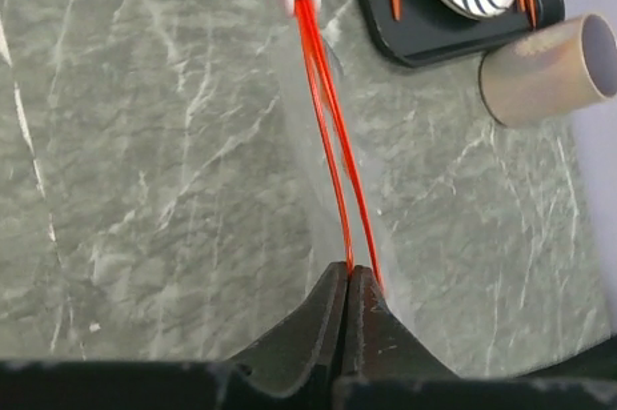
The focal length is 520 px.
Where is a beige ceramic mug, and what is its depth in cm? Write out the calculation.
Position in the image: (564, 68)
Endpoints: (537, 32), (564, 112)
Size in the image = √((564 − 537)² + (112 − 32)²) = 84 px
Real size ≈ 8.3 cm
Depth = focal length × real size ÷ size in the image = 520 × 8.3 ÷ 84 = 51.4 cm
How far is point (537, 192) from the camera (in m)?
0.603
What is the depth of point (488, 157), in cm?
54.7
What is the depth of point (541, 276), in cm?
59.2
